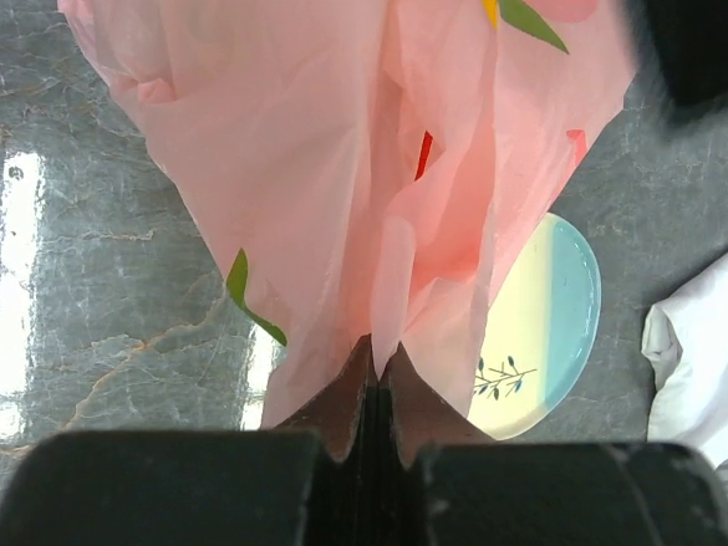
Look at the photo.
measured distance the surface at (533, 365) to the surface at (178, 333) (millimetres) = 311
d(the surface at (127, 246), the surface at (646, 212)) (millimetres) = 477
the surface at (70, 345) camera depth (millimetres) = 276
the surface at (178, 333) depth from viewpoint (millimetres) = 301
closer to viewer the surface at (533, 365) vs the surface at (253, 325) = surface at (253, 325)
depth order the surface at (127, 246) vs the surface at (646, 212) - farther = surface at (646, 212)
